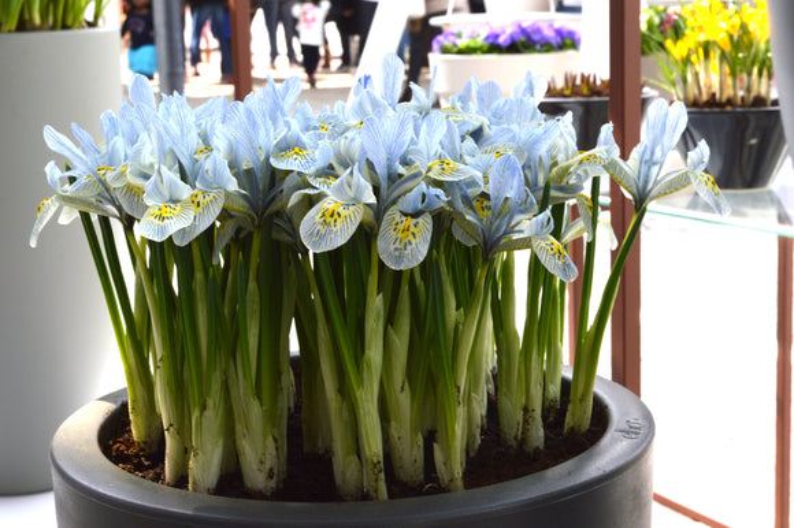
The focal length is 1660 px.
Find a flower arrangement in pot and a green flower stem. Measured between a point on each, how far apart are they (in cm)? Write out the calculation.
Flower arrangement in pot: at (348, 268), depth ≈ 77.5 cm
Green flower stem: at (371, 386), depth ≈ 76.4 cm
Offset in the image plane ≈ 5.5 cm
Depth offset = 77.5 − 76.4 = 1.1 cm
Total distance = √(offset in the image plane² + depth offset²) = √(5.5² + 1.1²) = 5.6 cm
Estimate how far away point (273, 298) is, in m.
0.790
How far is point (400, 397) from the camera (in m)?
0.783
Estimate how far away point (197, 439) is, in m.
0.785
